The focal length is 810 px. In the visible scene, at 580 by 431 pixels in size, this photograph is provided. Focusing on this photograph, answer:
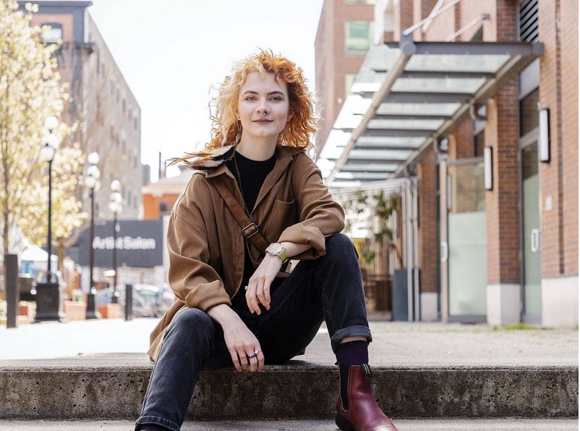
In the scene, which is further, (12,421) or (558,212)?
(558,212)

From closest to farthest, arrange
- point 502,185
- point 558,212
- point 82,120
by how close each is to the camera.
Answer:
point 558,212, point 502,185, point 82,120

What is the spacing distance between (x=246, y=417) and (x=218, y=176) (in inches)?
42.4

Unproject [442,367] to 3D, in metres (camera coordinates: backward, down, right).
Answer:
(-3.66, 0.68, 0.69)

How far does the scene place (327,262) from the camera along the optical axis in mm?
3314

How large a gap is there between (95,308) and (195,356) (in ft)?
62.4

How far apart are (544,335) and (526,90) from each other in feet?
20.4

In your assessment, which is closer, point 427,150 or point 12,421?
point 12,421

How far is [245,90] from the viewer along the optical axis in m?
3.66

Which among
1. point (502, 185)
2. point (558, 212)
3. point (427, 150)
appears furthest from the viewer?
point (427, 150)

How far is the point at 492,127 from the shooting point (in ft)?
47.5

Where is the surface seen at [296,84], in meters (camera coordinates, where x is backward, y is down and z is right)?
(-3.78, -0.61, 0.03)

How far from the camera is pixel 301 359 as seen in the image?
13.8 ft

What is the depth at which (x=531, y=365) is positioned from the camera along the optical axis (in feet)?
12.1

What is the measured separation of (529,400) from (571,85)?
8.32 m

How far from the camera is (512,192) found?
14141mm

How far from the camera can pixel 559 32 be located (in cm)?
1166

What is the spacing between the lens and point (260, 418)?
11.8 feet

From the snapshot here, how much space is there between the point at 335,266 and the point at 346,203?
16.8 metres

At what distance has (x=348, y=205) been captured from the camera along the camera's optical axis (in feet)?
65.7

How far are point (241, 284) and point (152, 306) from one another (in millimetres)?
28032

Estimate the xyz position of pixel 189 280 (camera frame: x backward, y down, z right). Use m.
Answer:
(-3.27, 0.26, -0.40)
